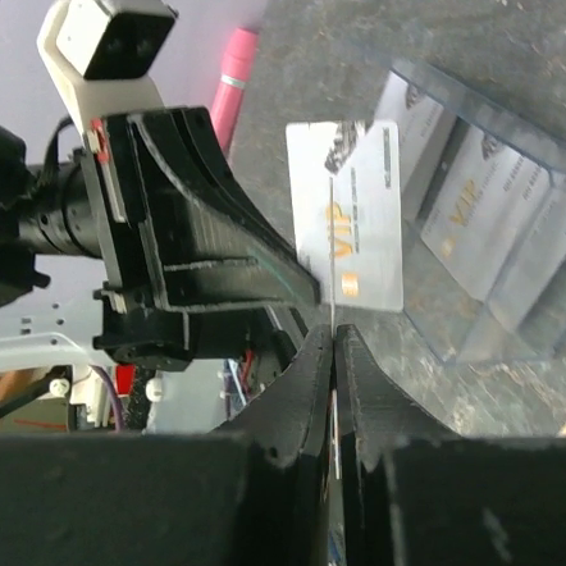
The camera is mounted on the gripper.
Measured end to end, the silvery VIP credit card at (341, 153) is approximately 84 mm.
